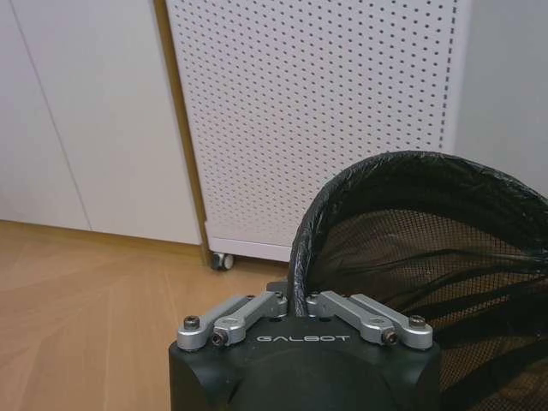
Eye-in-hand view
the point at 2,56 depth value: 86.5 cm
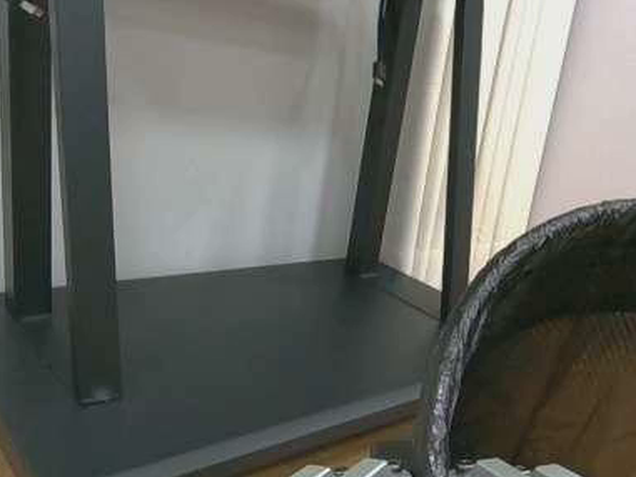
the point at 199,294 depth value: 94.1 cm
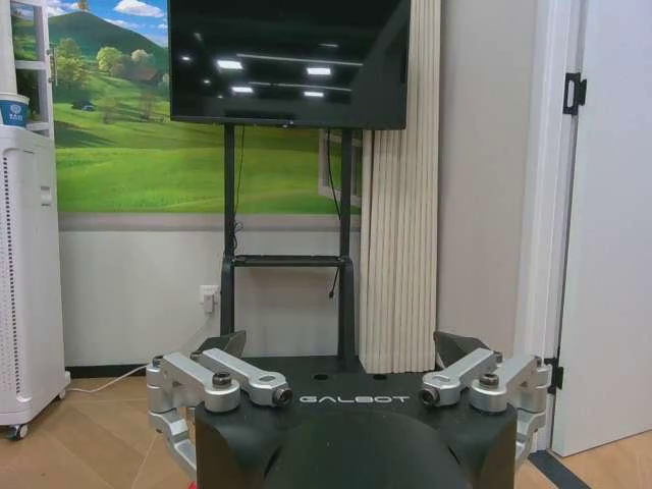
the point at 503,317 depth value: 143.0 cm
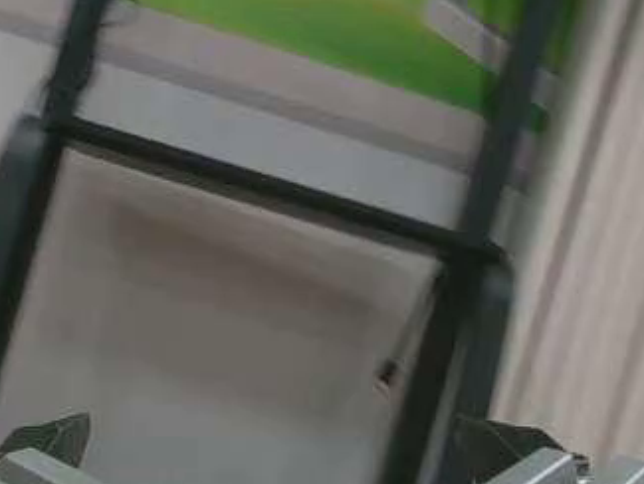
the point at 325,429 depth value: 108.2 cm
